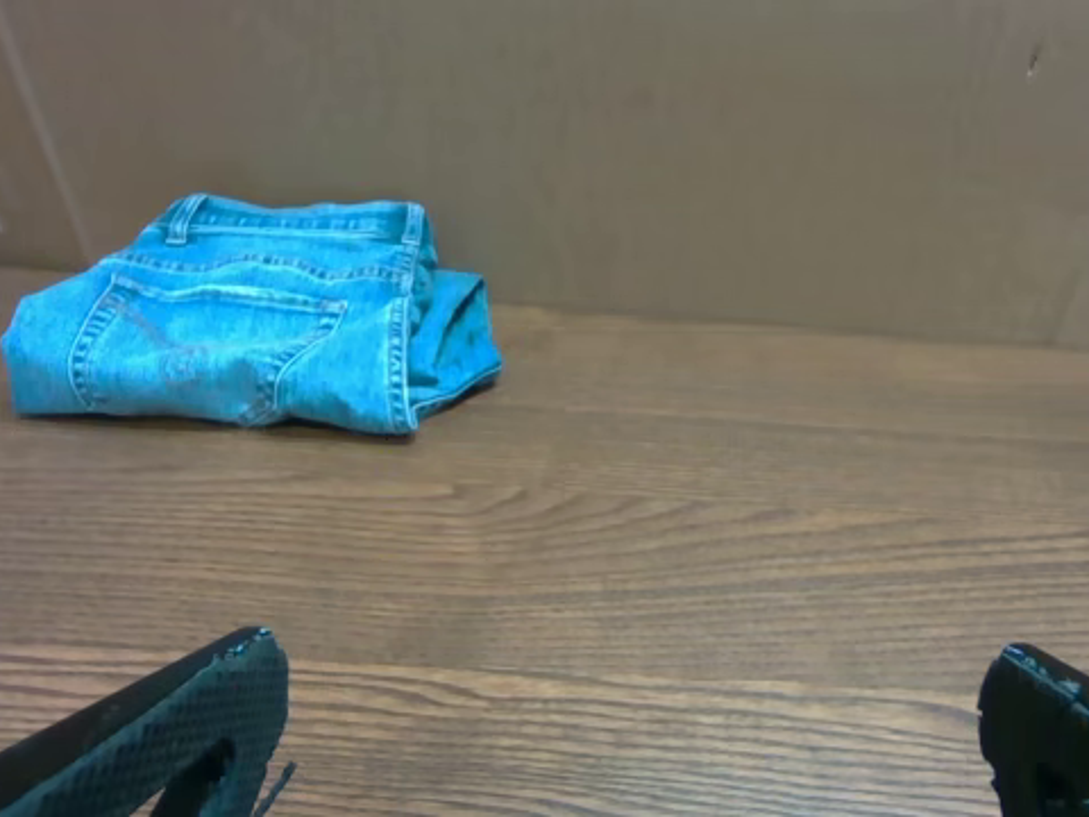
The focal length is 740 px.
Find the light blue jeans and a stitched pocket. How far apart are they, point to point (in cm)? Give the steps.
Light blue jeans: pixel (266, 316), depth ≈ 46.7 cm
Stitched pocket: pixel (187, 352), depth ≈ 41.8 cm
Gap across the image ≈ 3.4 cm
Depth gap = 46.7 - 41.8 = 4.9 cm
Distance = sqrt(gap across the image^2 + depth gap^2) = sqrt(3.4^2 + 4.9^2) = 6.0 cm
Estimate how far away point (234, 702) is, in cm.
8.4
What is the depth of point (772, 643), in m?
0.324
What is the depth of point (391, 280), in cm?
50.3
